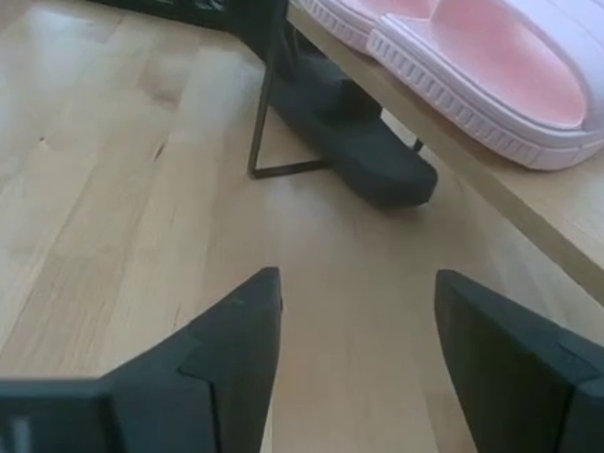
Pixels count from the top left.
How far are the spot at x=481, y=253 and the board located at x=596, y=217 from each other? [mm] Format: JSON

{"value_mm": 203}

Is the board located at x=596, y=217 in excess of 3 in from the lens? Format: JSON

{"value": true}

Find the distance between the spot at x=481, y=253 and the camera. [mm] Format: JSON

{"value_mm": 378}

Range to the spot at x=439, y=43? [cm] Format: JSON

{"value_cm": 19.2}

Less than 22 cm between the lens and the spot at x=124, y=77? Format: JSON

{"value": false}

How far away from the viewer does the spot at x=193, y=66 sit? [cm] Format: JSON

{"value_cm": 49.6}

